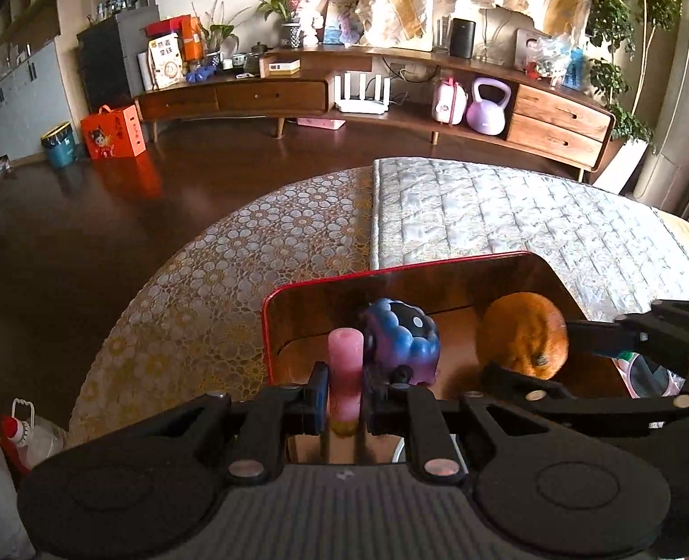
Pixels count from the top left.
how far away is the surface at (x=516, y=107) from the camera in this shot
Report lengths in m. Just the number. 1.185
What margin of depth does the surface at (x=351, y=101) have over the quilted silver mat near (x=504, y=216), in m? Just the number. 1.135
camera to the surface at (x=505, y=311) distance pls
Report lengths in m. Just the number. 0.160
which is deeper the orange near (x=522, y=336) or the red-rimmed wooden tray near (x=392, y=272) red-rimmed wooden tray
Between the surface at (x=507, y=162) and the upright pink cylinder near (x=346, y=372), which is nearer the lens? upright pink cylinder near (x=346, y=372)
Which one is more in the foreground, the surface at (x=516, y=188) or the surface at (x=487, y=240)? surface at (x=487, y=240)
